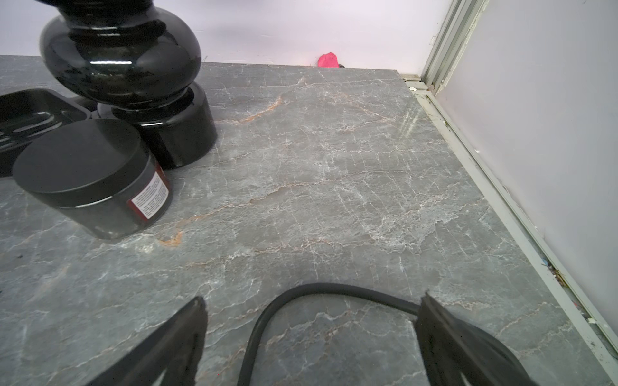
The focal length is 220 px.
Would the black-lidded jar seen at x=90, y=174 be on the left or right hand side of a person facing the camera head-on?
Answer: right
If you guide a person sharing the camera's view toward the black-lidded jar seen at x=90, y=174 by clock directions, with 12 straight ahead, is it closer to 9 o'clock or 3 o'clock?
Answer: 9 o'clock
